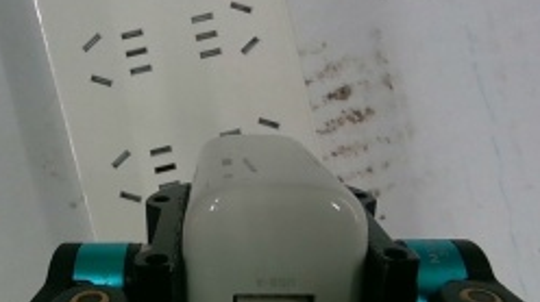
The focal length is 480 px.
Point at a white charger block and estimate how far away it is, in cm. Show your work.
Position in the image: (275, 220)
Opposite edges: (188, 293), (358, 293)
Size in pixels = 358 − 188 = 170 px
True size ≈ 2.8 cm
Distance from the camera = focal length × true size ÷ size in pixels = 480 × 2.8 ÷ 170 = 7.9 cm
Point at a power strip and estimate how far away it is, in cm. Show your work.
Position in the image: (164, 7)
Opposite edges: (59, 92), (292, 37)
Size in pixels = √((292 − 59)² + (92 − 37)²) = 239 px
True size ≈ 8.4 cm
Distance from the camera = focal length × true size ÷ size in pixels = 480 × 8.4 ÷ 239 = 16.9 cm
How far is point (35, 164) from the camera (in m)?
0.193
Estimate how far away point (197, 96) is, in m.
0.166
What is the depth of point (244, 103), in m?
0.167
